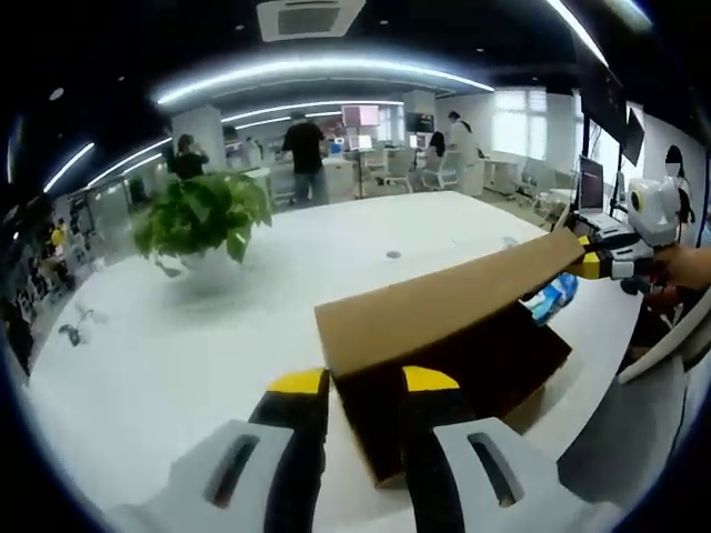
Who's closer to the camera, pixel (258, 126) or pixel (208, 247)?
Pixel (208, 247) is in front.
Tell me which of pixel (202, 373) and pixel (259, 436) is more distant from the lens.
Pixel (202, 373), it's more distant.
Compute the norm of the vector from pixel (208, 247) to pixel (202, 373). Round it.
Approximately 26 cm.
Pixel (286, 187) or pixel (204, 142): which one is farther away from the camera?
Pixel (204, 142), I'd say.
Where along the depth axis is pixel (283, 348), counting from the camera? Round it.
It's about 37 cm away.
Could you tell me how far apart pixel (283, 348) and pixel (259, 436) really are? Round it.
That's roughly 35 cm.
